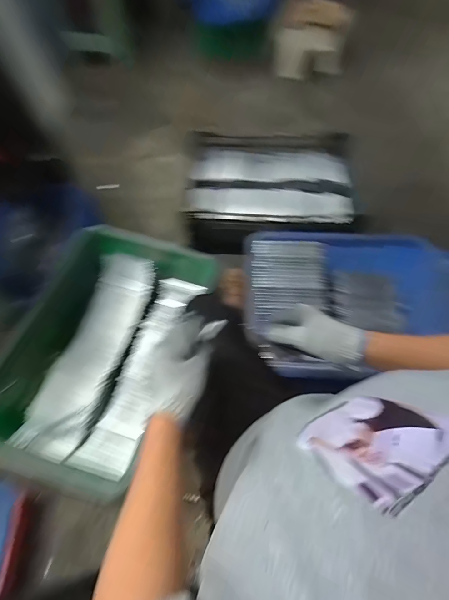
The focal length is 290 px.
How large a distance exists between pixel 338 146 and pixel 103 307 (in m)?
1.082

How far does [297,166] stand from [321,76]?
119.8 cm

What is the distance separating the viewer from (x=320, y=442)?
23.7cm

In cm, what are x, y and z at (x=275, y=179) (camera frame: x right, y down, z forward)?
(20.0, -47.1, 112.3)

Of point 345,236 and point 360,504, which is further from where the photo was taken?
point 345,236

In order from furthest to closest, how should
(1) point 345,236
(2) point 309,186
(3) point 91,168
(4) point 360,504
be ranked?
(3) point 91,168
(2) point 309,186
(1) point 345,236
(4) point 360,504

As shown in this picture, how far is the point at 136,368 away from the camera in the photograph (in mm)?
855

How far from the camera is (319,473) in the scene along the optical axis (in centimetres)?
20.8

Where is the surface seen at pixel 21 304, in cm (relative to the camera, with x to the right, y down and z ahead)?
(-59.9, 1.4, 84.6)

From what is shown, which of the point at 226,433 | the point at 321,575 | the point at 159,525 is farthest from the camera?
the point at 226,433

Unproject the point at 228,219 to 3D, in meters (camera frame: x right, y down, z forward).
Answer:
(0.015, -0.271, 0.963)

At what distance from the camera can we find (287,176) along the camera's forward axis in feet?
3.638

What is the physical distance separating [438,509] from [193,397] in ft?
0.772

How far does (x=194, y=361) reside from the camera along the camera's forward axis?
1.206 feet

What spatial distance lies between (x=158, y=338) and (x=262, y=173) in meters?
0.742

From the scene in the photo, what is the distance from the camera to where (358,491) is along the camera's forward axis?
0.608ft

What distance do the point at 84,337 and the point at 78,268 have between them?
20.7 cm

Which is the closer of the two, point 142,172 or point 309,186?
point 309,186

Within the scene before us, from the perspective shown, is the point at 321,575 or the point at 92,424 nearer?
the point at 321,575

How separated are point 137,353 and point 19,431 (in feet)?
1.090

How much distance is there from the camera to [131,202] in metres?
1.346

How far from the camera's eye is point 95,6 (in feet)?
4.468

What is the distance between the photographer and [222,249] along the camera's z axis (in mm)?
1112
